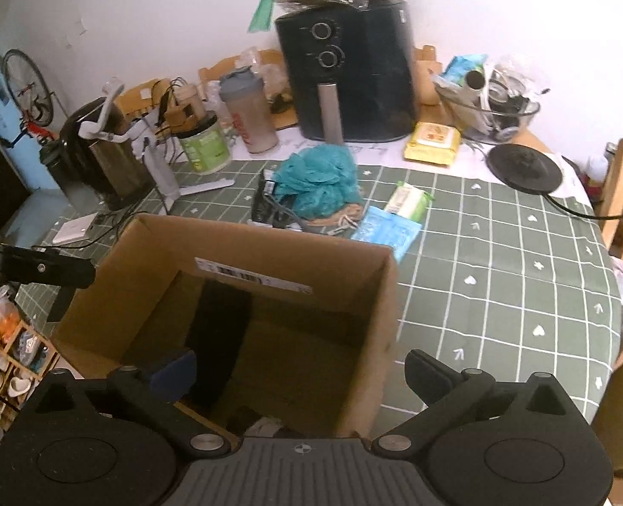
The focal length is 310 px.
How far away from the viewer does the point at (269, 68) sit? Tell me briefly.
Roughly 791 millimetres.
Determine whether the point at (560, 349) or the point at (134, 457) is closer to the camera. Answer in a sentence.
The point at (134, 457) sits closer.
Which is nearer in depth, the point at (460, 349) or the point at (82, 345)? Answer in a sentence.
It's the point at (82, 345).
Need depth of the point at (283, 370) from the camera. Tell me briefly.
Depth: 330 millimetres.
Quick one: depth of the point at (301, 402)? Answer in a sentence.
It's roughly 304 millimetres from the lens.
